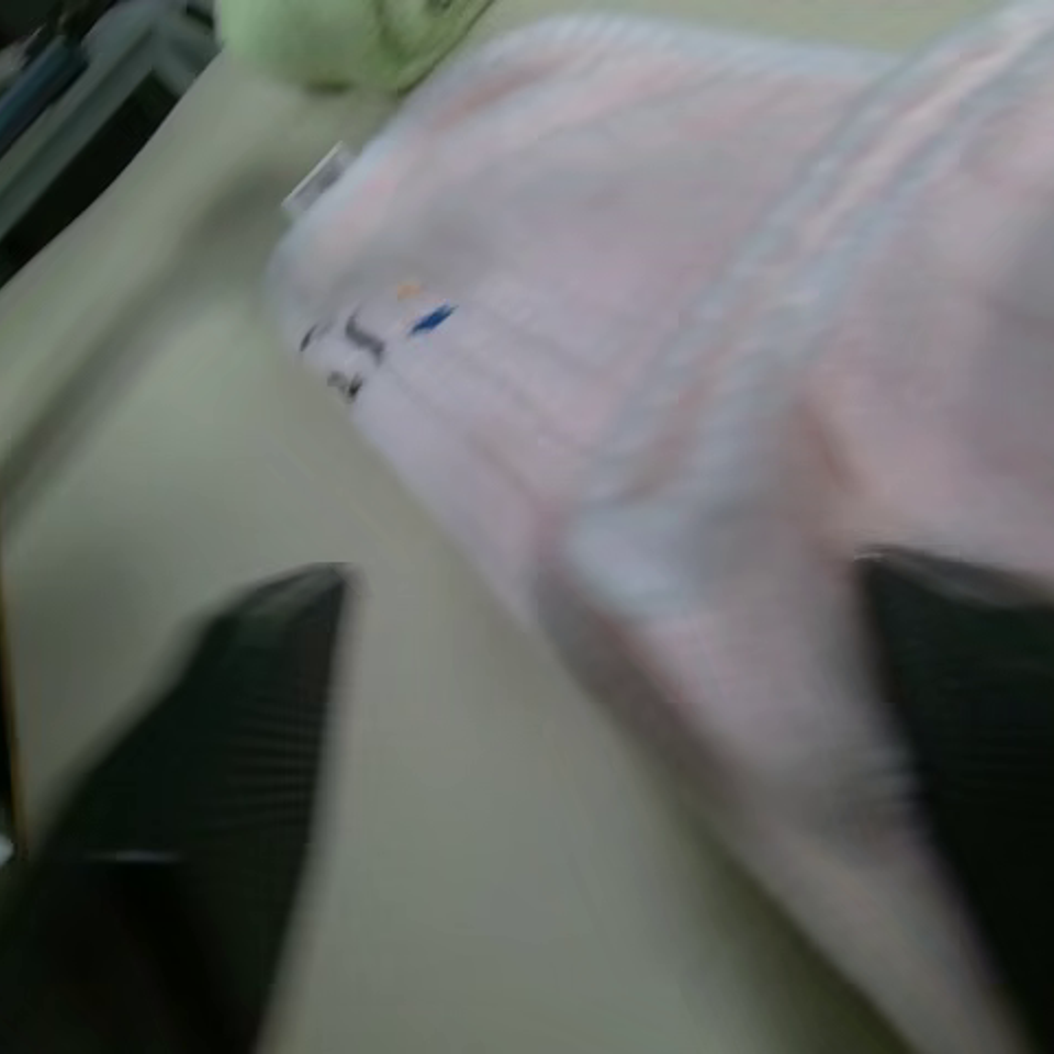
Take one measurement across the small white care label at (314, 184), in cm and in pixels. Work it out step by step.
Real size ≈ 3.3 cm
Edges: (287, 212), (351, 149)
Size in the image = √((351 − 287)² + (212 − 149)²) = 90 px
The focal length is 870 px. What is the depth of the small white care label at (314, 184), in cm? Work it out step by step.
Distance from the camera = focal length × real size / size in the image = 870 × 3.3 / 90 = 31.9 cm
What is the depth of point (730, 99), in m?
0.195
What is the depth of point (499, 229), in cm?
22.4
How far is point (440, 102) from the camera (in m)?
0.268
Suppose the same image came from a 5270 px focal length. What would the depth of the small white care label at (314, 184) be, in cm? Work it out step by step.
Distance from the camera = focal length × real size / size in the image = 5270 × 3.3 / 90 = 193.2 cm
